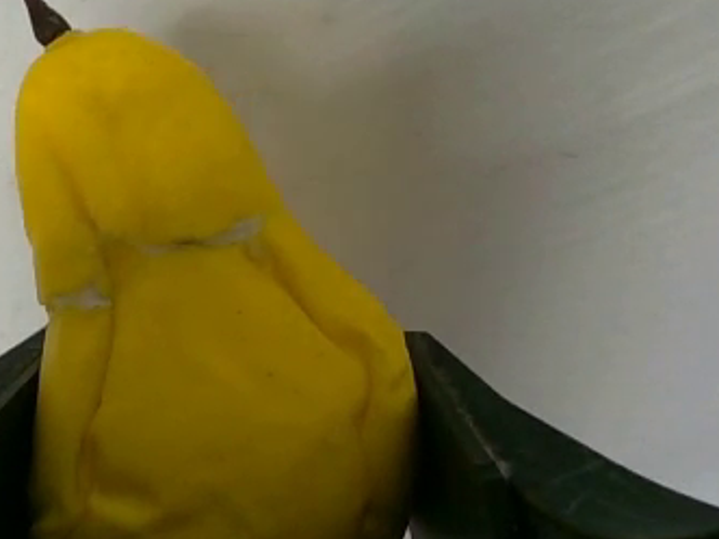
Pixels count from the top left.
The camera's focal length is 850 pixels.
How far laterally do the gripper fingers have to travel to be aligned with the pear at <187, 377>? Measure in metres.
=> left by 0.004 metres
